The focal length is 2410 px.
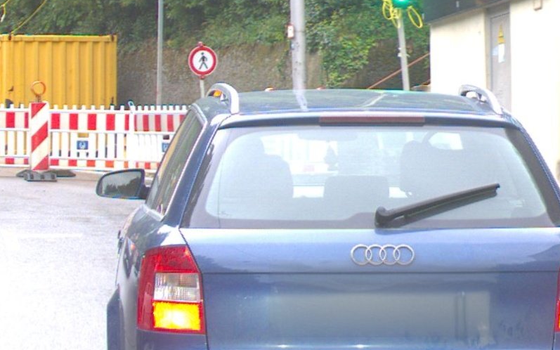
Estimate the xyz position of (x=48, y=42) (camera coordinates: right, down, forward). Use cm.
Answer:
(-420, -240, 4405)

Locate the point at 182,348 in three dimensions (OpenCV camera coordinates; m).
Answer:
(-0.29, 0.51, 7.25)

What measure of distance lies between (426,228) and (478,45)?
22811 mm

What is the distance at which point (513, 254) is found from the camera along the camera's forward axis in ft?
23.6

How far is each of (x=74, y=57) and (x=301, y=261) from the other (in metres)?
37.4

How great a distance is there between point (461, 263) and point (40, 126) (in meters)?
30.8

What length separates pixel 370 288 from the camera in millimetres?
7175

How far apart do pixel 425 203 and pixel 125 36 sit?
123 feet

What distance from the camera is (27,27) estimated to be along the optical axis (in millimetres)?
52870

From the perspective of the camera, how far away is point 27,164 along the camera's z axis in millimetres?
37936

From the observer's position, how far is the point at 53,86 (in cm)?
3613

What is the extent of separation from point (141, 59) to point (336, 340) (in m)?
39.4

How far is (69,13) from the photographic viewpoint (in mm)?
50066

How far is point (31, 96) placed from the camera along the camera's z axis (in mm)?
43924

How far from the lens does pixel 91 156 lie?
3695cm

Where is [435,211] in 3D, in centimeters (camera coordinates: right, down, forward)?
(49, 11, 756)

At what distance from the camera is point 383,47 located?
3644cm
